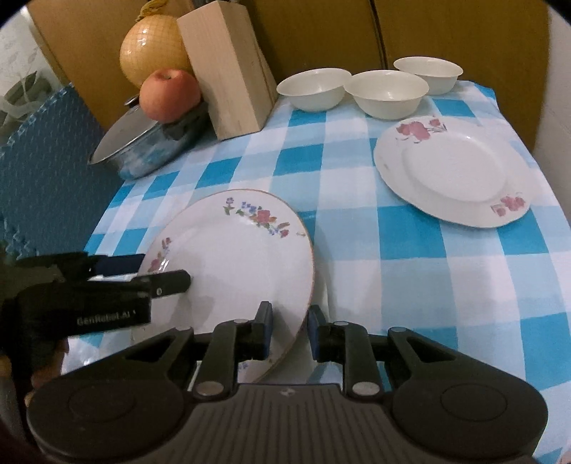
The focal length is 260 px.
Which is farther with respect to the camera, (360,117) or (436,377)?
(360,117)

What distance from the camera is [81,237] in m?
0.63

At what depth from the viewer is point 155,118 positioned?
0.999 feet

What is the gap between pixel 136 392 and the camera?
0.161 feet

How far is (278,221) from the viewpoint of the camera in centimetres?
18.8

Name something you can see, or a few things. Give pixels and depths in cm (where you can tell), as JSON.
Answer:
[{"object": "apple", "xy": [169, 95], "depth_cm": 27.6}, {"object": "glass lid", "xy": [126, 132]}, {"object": "wooden block", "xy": [232, 71], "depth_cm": 31.0}]

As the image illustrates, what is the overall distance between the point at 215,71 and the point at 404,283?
36.1 cm

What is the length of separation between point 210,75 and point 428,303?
0.39m

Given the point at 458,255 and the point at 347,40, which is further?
the point at 347,40

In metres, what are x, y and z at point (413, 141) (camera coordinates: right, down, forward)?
(0.142, -0.120, 0.260)

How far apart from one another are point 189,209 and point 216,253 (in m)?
0.06

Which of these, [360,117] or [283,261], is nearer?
[283,261]

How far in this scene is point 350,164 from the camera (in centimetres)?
27.5

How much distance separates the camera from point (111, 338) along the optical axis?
0.24 m

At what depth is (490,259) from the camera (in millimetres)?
170

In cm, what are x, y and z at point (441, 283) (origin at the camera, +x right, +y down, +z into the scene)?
(11.5, 2.7, 17.4)

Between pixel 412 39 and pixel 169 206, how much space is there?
0.48 m

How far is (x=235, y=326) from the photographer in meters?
0.10
